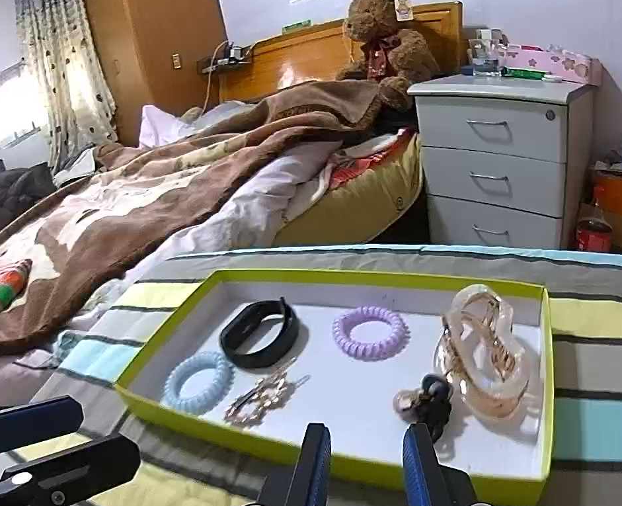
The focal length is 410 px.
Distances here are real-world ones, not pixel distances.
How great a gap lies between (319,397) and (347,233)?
733mm

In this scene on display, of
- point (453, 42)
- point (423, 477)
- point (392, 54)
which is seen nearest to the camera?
point (423, 477)

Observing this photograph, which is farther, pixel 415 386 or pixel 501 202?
pixel 501 202

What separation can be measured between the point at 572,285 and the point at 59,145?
2.861 m

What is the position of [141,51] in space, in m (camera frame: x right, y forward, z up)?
(-0.928, 1.876, 1.118)

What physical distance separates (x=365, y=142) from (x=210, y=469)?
39.18 inches

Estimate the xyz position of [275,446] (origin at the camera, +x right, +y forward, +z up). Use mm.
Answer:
(-21, 194, -99)

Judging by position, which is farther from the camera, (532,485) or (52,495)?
(532,485)

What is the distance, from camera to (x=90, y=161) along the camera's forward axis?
7.507 ft

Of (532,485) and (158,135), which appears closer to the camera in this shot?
(532,485)

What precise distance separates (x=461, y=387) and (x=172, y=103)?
2240mm

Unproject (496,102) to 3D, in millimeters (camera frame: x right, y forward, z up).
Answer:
(406, 828, 365)

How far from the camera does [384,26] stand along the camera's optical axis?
1.090 metres

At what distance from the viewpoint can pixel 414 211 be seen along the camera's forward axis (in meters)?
1.174

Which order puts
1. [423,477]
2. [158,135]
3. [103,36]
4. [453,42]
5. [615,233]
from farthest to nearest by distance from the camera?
1. [103,36]
2. [158,135]
3. [453,42]
4. [615,233]
5. [423,477]

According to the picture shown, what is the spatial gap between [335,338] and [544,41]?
128.3 cm

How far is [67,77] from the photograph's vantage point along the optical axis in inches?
86.23

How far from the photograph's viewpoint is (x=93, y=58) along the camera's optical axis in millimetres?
2232

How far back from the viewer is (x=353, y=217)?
0.969m

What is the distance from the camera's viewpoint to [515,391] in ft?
0.585

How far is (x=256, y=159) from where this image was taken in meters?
0.896

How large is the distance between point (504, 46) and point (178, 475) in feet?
4.245

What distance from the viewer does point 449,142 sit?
967 millimetres
